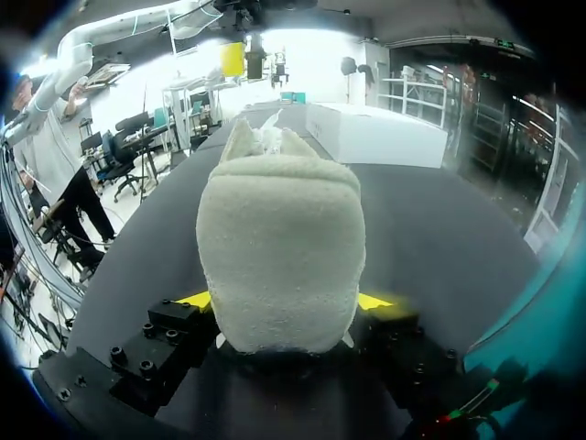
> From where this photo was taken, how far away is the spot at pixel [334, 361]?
around 93 millimeters
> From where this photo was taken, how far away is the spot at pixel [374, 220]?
around 210 millimeters
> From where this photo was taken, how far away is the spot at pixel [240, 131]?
around 98 millimeters
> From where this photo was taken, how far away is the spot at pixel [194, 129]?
around 3137 millimeters
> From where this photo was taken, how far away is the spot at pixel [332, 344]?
around 76 millimeters
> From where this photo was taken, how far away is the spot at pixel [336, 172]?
around 64 millimeters
